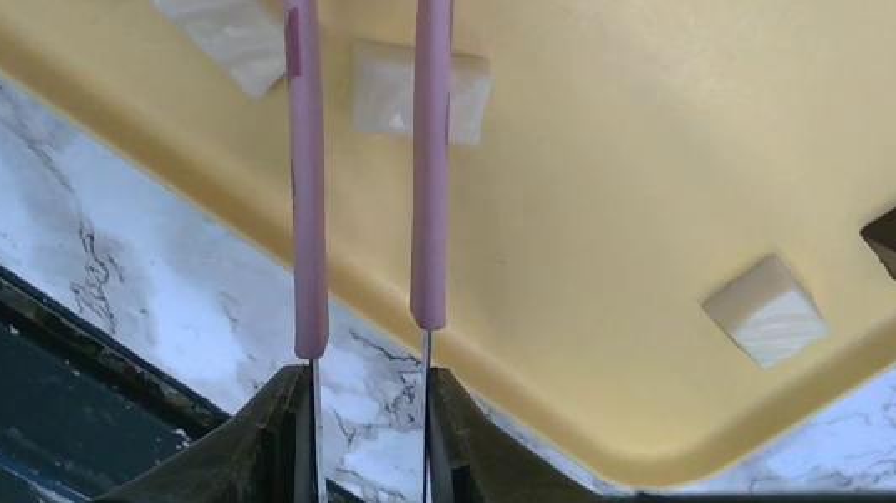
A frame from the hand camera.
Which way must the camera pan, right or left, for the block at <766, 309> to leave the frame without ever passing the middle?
left
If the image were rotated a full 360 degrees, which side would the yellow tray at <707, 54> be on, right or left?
right
